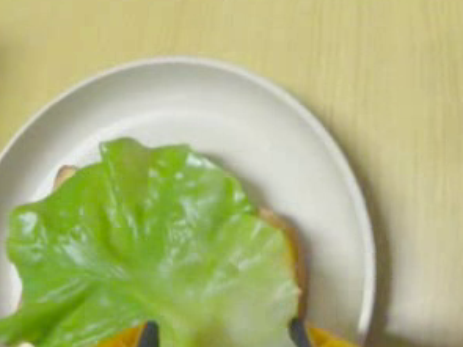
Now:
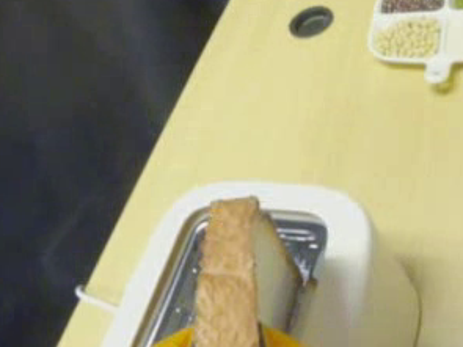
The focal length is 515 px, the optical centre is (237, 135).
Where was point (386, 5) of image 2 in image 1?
out of view
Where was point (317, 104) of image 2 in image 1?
out of view
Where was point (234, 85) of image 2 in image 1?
out of view
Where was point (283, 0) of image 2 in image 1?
out of view
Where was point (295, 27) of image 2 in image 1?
out of view
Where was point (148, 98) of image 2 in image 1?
out of view
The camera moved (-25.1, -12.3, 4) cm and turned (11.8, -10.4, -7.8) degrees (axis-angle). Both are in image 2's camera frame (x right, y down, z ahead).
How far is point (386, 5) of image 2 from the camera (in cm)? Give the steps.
In image 1: out of view, so can't triangulate
Depth ~ 54.6 cm
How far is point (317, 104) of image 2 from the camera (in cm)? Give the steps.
In image 1: out of view, so can't triangulate
Depth ~ 52.0 cm
